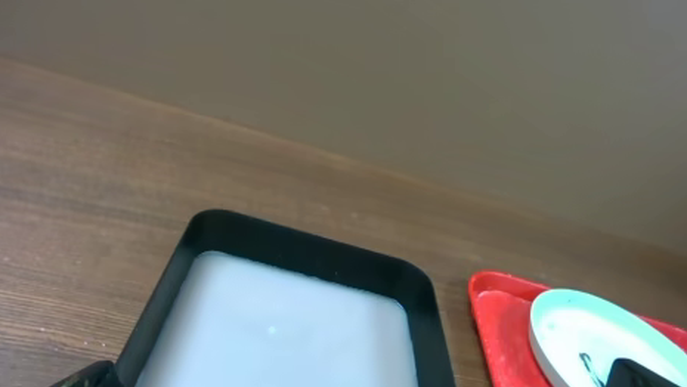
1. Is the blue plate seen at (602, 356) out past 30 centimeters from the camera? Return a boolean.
True
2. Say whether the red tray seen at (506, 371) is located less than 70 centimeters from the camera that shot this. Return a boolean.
True
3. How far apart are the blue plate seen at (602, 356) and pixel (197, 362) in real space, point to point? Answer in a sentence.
Going straight from the blue plate seen at (602, 356) to pixel (197, 362) covers 35.0 centimeters.
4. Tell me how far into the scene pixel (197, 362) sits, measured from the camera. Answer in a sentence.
The camera sees pixel (197, 362) at a depth of 28.3 centimeters.
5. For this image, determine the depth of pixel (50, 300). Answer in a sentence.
Along the camera's viewing axis, pixel (50, 300) is 29.6 centimeters out.
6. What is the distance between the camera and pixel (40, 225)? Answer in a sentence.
Pixel (40, 225) is at a depth of 34.9 centimeters.
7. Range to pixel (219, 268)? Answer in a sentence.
From the viewpoint of this photo, pixel (219, 268) is 36.1 centimeters away.
